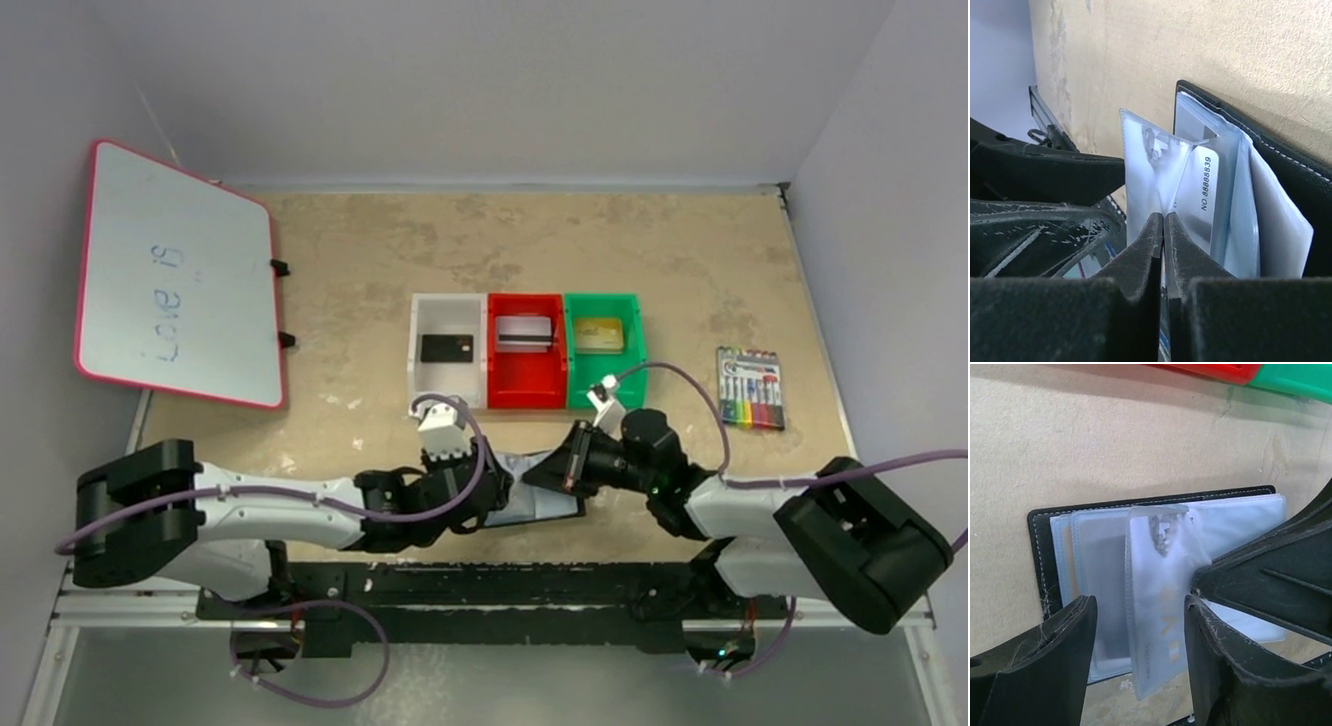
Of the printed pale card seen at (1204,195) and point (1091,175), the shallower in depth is the printed pale card seen at (1204,195).
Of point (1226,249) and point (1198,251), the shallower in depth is point (1198,251).
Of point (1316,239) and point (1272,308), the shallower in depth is point (1272,308).
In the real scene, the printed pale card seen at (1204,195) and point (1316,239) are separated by 5 cm, point to point.
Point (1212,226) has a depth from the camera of 14 cm.
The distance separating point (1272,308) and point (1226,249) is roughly 12 cm.
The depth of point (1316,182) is 12 cm.
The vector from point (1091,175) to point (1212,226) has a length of 9 cm.
